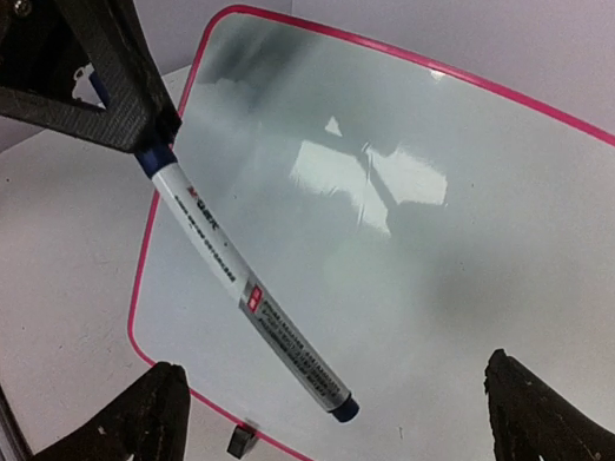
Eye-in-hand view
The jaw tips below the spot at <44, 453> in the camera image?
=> no
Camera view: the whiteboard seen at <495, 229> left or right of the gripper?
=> right
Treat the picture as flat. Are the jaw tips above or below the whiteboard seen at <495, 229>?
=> below
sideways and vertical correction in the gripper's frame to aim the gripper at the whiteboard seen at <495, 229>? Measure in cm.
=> right 9.0 centimetres, then down 3.4 centimetres
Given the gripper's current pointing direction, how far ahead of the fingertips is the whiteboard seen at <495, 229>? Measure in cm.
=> 12.1 centimetres
